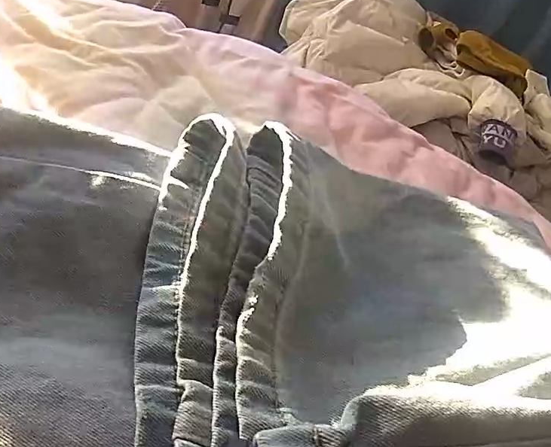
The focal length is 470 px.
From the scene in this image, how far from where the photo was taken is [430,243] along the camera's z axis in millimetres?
238

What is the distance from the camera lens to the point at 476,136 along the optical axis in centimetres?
89.8

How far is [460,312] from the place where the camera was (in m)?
0.207

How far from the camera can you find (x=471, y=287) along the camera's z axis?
0.221m

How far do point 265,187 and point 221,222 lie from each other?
0.029 meters

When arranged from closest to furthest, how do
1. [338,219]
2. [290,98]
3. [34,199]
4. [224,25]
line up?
[34,199], [338,219], [290,98], [224,25]

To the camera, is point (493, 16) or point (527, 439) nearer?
point (527, 439)

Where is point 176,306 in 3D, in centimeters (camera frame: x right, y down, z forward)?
(-3.5, 2.9, 16.1)

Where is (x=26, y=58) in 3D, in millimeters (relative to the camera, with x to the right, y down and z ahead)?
(-188, -138, 305)

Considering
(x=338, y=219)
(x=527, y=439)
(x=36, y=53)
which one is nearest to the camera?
(x=527, y=439)

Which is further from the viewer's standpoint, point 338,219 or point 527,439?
point 338,219

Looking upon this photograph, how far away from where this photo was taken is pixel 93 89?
306mm

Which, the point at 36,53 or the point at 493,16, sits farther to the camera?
the point at 493,16

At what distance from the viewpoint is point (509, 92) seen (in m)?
0.899

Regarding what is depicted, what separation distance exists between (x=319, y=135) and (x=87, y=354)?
288 mm

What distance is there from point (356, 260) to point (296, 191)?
4.5 centimetres

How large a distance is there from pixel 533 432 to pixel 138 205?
0.588ft

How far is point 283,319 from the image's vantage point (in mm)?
162

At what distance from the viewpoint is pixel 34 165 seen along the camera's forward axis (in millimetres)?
180

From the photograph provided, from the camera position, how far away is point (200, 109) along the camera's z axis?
0.348 meters

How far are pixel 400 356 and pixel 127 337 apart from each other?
0.350 feet

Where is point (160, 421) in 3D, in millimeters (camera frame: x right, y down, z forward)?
(-35, 58, 127)

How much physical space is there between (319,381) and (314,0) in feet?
3.325
